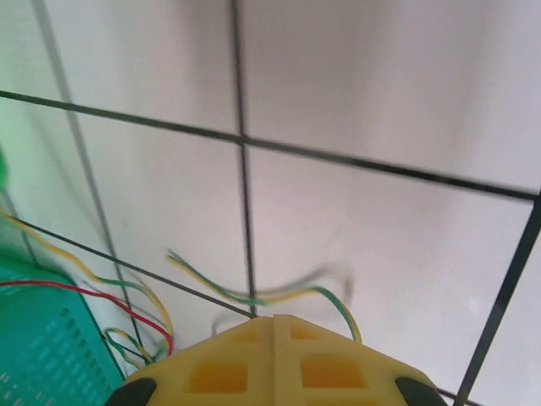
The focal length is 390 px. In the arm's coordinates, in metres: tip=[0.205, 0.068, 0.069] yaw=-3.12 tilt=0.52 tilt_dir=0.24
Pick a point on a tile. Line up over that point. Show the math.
Tile: pixel (425, 249)
Going straight down, the gripper lands at: (357, 204)
Error right in the image: about 0.026 m
Error up in the image: about -0.012 m
Image right, in the arm's axes = (cos(yaw), sin(yaw)) = (cos(-3.12), sin(-3.12)) = (-1.000, -0.022)
Image up, in the arm's axes = (-sin(yaw), cos(yaw)) = (0.022, -1.000)
Move = error right * image right + error up * image up = 0.026 * (-1.000, -0.022) + (-0.012) * (0.022, -1.000) = (-0.026, 0.011) m
Target = tip + move = (0.205, 0.068) + (-0.026, 0.011) = (0.179, 0.079) m
Distance to move = sqrt((-0.026)^2 + 0.011^2) = 0.028 m
Lined up before the move (within 0.02 m)? 0.028 >= 0.02, so no
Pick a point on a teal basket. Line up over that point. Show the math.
Teal basket: pixel (33, 362)
Going straight down, the gripper lands at: (357, 204)
Error right in the image: about -0.178 m
Error up in the image: about -0.139 m
Image right, in the arm's axes = (cos(yaw), sin(yaw)) = (cos(-3.12), sin(-3.12)) = (-1.000, -0.022)
Image up, in the arm's axes = (-sin(yaw), cos(yaw)) = (0.022, -1.000)
Move = error right * image right + error up * image up = -0.178 * (-1.000, -0.022) + (-0.139) * (0.022, -1.000) = (0.175, 0.143) m
Target = tip + move = (0.205, 0.068) + (0.175, 0.143) = (0.380, 0.211) m
Distance to move = sqrt(0.175^2 + 0.143^2) = 0.226 m
Lined up before the move (within 0.02 m)? 0.226 >= 0.02, so no
